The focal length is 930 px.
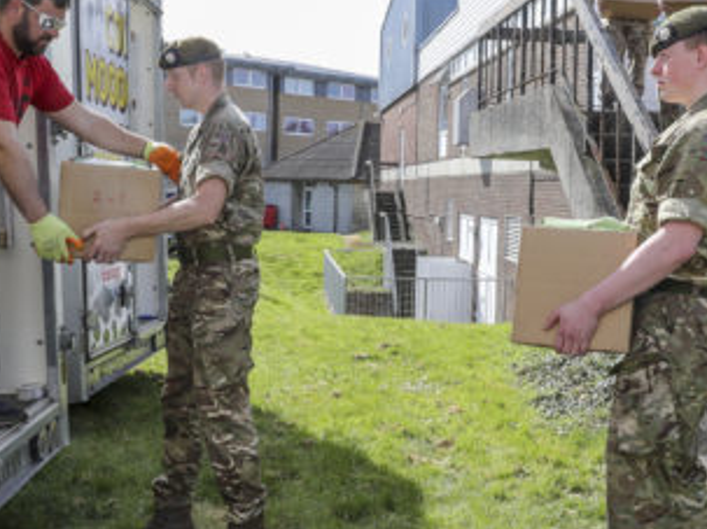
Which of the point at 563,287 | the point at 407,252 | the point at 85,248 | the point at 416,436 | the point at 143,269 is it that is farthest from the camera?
the point at 407,252

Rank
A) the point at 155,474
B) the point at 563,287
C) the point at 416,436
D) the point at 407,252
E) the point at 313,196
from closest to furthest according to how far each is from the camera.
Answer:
the point at 563,287, the point at 155,474, the point at 416,436, the point at 407,252, the point at 313,196

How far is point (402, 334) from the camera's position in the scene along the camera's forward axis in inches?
415

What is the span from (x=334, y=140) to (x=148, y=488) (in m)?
38.9

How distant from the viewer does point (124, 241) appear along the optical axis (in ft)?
12.6

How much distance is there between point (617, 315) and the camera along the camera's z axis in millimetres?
2874

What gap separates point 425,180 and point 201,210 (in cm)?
2352

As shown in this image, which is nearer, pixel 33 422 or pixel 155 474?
pixel 33 422

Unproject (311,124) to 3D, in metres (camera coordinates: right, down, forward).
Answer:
(-2.24, -7.66, 51.62)

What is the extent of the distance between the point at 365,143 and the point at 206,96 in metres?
38.0

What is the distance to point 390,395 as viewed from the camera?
7335 millimetres

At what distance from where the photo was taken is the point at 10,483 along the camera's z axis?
150 inches

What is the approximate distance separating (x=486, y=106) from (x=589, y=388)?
17.8 feet

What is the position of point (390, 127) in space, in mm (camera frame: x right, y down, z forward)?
(1475, -5293, 36008)

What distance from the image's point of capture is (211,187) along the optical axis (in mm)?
3830

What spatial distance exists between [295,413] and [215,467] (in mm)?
2670

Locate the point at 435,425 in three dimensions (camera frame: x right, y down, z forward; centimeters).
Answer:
(57, 112, 639)

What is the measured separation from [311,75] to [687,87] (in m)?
49.0

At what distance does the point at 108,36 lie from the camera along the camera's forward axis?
6.02 meters

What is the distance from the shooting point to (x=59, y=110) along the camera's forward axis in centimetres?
433

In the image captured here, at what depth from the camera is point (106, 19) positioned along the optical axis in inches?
235

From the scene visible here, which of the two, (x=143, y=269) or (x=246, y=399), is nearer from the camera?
(x=246, y=399)

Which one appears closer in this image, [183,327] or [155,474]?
[183,327]
